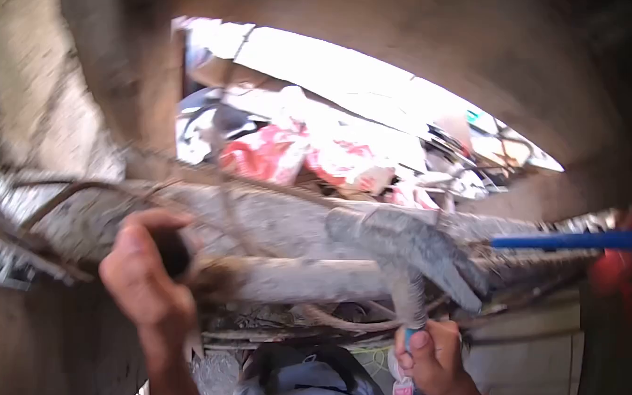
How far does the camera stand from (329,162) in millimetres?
1010

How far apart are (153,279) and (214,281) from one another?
0.071 m

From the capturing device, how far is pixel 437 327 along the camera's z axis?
0.241m

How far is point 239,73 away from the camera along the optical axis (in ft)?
4.157

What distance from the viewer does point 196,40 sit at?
110.1 centimetres

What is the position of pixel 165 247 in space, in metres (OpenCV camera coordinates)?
(-0.102, 0.034, 0.176)

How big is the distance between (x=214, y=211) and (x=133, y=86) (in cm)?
16.3

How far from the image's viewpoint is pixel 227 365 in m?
1.413

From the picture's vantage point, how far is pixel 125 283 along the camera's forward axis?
15.1 cm

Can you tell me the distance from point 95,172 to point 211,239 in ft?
1.290

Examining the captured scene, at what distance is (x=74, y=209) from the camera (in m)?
0.248

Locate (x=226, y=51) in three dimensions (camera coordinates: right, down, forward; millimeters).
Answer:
(-404, -711, 1205)

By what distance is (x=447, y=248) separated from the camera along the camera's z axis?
16.4cm

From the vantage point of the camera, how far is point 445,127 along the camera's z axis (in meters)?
1.772

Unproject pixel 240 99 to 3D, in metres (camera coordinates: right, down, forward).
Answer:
(-0.323, -0.439, 1.190)
